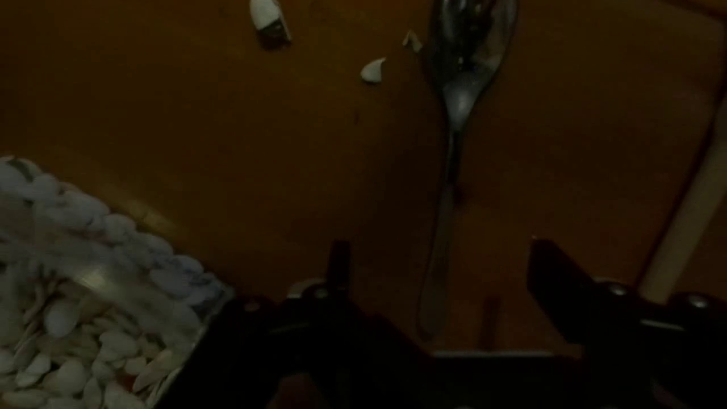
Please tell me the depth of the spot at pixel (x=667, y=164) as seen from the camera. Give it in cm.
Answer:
The distance from the camera to the spot at pixel (x=667, y=164) is 18.0 cm.
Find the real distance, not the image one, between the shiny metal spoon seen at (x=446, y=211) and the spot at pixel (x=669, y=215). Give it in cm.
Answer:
Straight-line distance, the shiny metal spoon seen at (x=446, y=211) to the spot at pixel (x=669, y=215): 9.9 cm.
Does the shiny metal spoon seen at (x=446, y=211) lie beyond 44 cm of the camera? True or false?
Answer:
false
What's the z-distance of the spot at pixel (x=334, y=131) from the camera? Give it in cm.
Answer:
The camera is separated from the spot at pixel (x=334, y=131) by 18.9 cm.
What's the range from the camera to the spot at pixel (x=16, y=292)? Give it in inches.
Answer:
From where the picture was taken, the spot at pixel (x=16, y=292) is about 8.5 in away.
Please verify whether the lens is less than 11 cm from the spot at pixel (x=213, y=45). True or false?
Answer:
false
